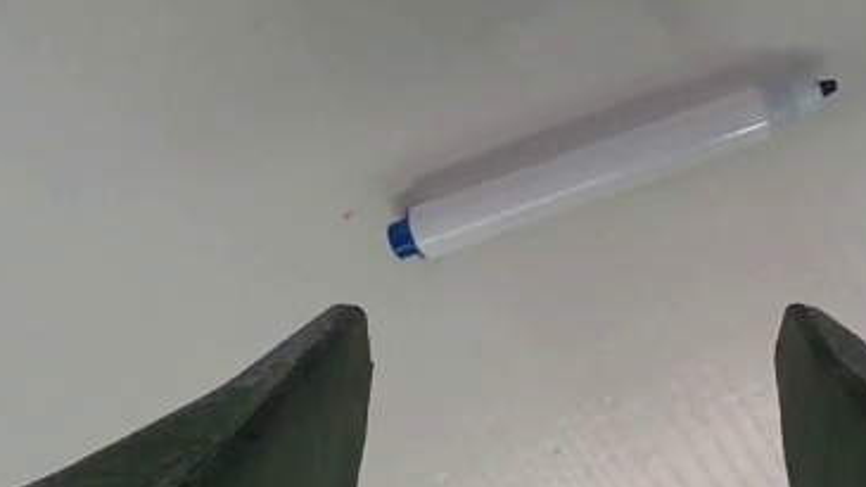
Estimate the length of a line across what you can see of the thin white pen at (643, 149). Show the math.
Actual size ~ 8.8 cm
Endpoints: (390, 242), (836, 80)
Apparent size = sqrt((836 - 390)**2 + (242 - 80)**2) = 475 px
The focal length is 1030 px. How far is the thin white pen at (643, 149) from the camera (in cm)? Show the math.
Distance = focal length * actual size / apparent size = 1030 * 8.8 / 475 = 19.1 cm
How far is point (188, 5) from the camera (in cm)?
19.0
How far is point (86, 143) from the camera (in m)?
0.201
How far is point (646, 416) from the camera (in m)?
0.201
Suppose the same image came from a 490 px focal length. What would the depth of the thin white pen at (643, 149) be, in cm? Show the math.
Distance = focal length * actual size / apparent size = 490 * 8.8 / 475 = 9.1 cm
